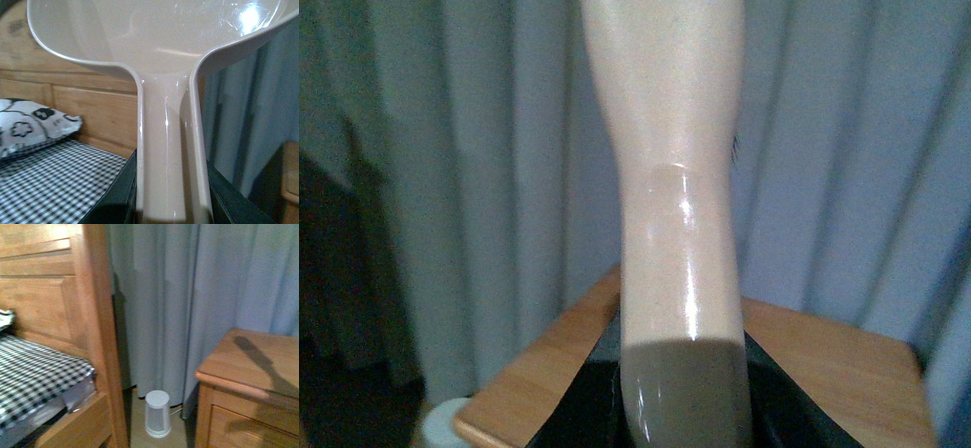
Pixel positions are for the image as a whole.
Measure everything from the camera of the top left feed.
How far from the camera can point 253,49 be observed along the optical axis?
106 millimetres

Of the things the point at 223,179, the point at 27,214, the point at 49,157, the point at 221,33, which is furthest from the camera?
the point at 49,157

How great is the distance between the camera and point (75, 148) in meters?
0.76

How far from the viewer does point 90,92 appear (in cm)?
74.4

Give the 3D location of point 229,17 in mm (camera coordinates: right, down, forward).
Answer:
(72, -88, 166)

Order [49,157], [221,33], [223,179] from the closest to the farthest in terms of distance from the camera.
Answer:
[223,179], [221,33], [49,157]

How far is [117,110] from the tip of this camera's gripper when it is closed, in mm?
620

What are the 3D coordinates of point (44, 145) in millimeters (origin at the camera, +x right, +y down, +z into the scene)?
(-396, 117, 703)

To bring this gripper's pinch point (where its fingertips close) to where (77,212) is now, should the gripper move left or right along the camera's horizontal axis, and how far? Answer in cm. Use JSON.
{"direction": "left", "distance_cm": 17.9}

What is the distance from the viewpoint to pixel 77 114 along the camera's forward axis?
807mm

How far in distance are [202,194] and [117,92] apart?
2.108 feet

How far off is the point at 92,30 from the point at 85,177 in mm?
472

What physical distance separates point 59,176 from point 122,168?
566 mm

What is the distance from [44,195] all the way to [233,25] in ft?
1.83

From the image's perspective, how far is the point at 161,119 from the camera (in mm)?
97

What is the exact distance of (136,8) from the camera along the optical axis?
194 millimetres

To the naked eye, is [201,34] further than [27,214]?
No

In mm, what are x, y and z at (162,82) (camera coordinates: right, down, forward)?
(8, -19, 108)

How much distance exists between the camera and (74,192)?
49.7 centimetres

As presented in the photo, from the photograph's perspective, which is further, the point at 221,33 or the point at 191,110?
the point at 221,33

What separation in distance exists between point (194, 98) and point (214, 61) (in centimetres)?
3.1

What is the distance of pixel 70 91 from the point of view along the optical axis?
79.4cm

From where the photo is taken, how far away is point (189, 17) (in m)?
0.18

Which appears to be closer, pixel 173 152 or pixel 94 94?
pixel 173 152

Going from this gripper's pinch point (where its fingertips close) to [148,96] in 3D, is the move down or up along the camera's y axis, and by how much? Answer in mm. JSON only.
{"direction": "up", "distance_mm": 31}

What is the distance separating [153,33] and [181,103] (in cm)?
11.7

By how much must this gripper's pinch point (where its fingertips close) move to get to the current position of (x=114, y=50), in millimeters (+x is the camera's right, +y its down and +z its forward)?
(-45, -89, 92)
